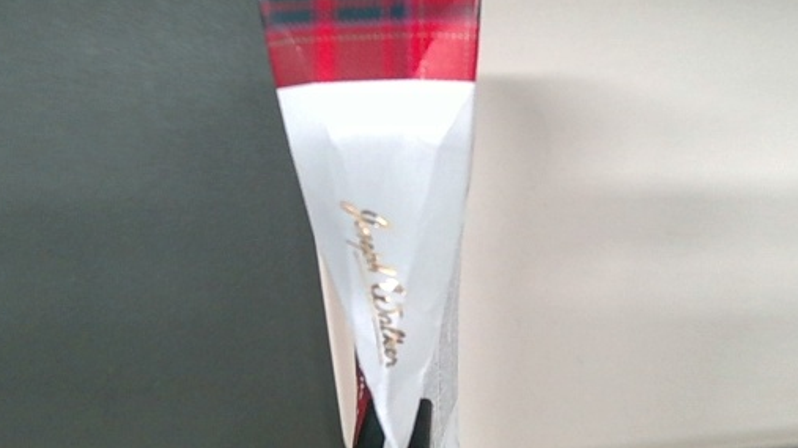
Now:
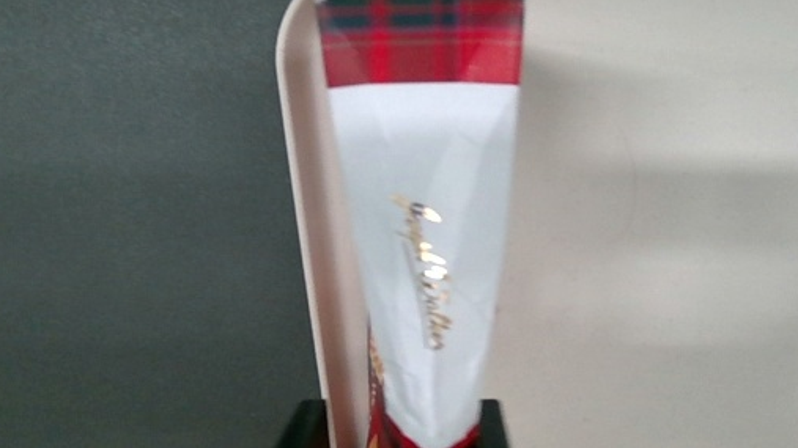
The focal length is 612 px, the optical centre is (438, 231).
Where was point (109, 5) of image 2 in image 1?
[170, 22]
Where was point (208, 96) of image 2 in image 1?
[240, 86]
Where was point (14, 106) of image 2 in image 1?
[100, 94]
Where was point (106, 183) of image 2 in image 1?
[165, 149]
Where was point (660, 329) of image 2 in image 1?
[565, 251]
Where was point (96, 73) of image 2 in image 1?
[160, 70]
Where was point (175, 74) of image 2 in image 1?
[217, 70]
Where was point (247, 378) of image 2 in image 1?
[267, 293]
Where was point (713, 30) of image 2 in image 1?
[594, 38]
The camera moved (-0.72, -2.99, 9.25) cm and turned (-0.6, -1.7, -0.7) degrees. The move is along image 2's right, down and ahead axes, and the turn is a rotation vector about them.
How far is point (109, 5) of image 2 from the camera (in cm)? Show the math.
In image 1: (170, 22)
Lens distortion: small
Corrected for the turn = (170, 22) rotated by (0.6, 1.7, 0.7) degrees = (193, 14)
Shift in x = 193 - 109 = 84 px
Pixels from centre = 193 - 438 = -245 px
Depth = (focal length * move right - pixels from centre * move ahead) / shift = (612 * (-0.72) - (-245) * 9.25) / 84 = (-440.64 - (-2266.25)) / 84 = 1825.61 / 84 = 21.7 cm
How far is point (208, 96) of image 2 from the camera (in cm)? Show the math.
In image 1: (240, 86)
Lens distortion: small
Corrected for the turn = (240, 86) rotated by (0.6, 1.7, 0.7) degrees = (261, 78)
Shift in x = 261 - 208 = 53 px
Pixels from centre = 261 - 438 = -177 px
Depth = (focal length * move right - pixels from centre * move ahead) / shift = (612 * (-0.72) - (-177) * 9.25) / 53 = (-440.64 - (-1637.25)) / 53 = 1196.61 / 53 = 22.6 cm
